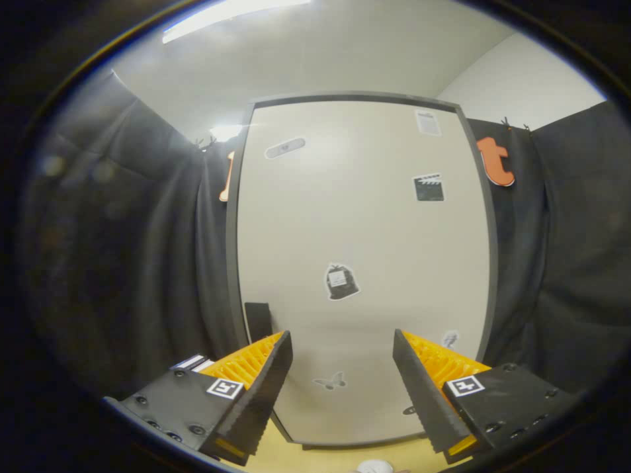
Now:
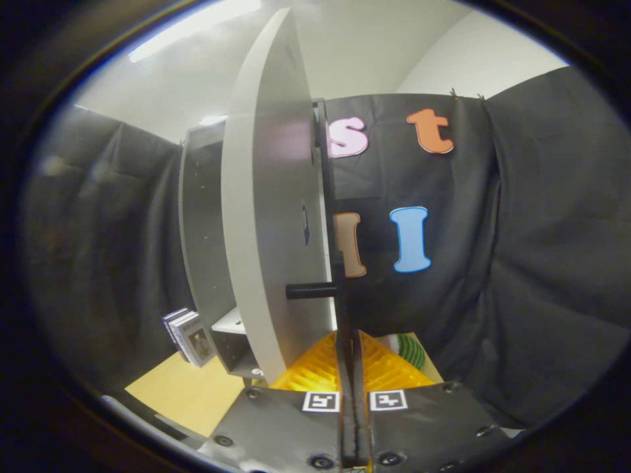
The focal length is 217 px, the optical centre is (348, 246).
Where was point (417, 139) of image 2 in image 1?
[484, 170]
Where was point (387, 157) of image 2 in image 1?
hidden
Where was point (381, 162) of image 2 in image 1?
hidden
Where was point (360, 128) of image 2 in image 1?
hidden
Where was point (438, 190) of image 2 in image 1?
[503, 223]
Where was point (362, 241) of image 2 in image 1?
hidden
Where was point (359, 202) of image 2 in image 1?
hidden
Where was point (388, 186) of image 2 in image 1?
hidden
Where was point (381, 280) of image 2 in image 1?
hidden
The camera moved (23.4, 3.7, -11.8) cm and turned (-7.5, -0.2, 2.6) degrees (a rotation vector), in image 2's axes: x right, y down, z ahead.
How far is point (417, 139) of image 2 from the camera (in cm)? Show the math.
In image 1: (484, 170)
Lens distortion: too large to triangulate
Estimated depth ≈ 74.6 cm
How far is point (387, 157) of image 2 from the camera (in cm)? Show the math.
In image 1: hidden, so can't triangulate
Estimated depth ≈ 78.0 cm
